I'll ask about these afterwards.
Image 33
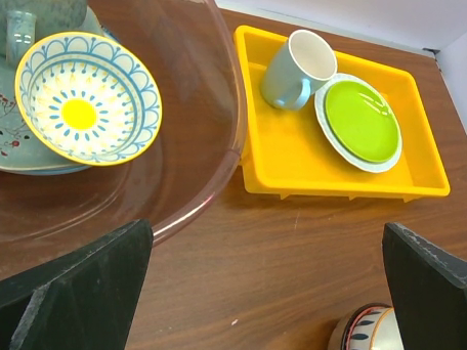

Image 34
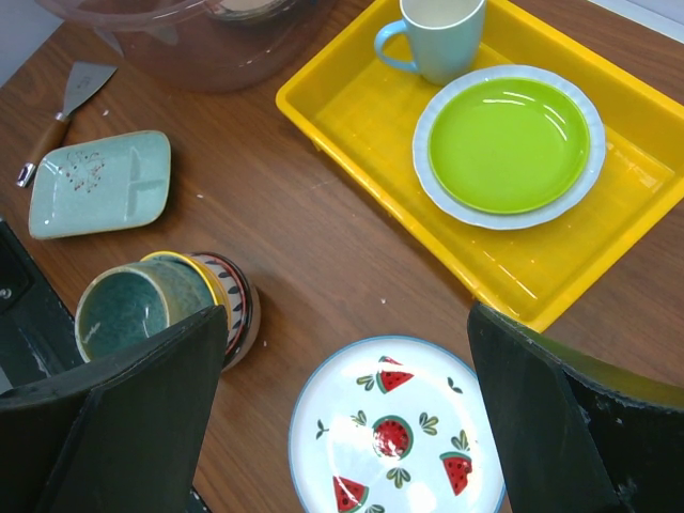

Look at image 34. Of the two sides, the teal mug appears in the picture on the left.
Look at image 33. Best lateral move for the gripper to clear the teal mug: left.
